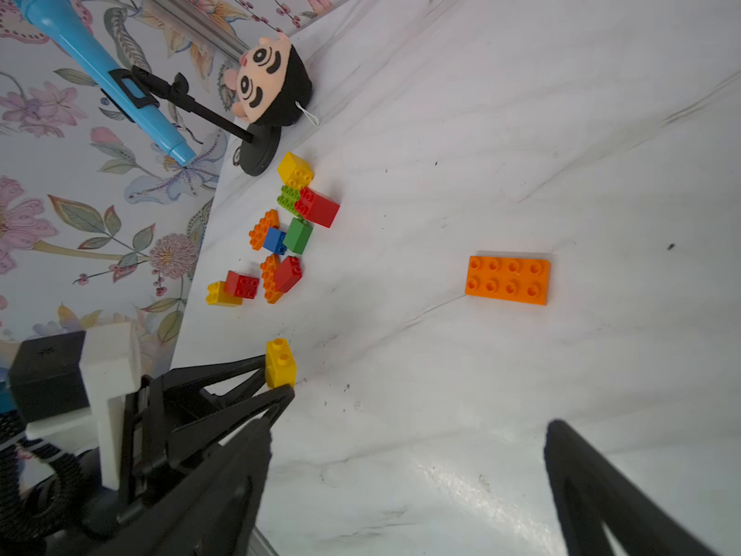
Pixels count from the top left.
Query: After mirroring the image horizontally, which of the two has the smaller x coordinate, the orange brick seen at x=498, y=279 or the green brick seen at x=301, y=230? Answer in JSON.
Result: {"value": "the orange brick"}
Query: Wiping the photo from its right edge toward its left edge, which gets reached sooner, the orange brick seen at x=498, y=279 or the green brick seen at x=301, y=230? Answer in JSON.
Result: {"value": "the orange brick"}
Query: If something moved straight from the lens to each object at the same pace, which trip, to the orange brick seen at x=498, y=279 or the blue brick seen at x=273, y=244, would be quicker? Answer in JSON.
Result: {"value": "the orange brick"}
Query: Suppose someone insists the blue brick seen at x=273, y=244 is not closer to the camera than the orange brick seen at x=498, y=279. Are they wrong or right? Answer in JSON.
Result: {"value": "right"}
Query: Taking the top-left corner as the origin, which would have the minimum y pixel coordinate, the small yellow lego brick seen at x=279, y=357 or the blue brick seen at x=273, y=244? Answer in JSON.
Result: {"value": "the blue brick"}
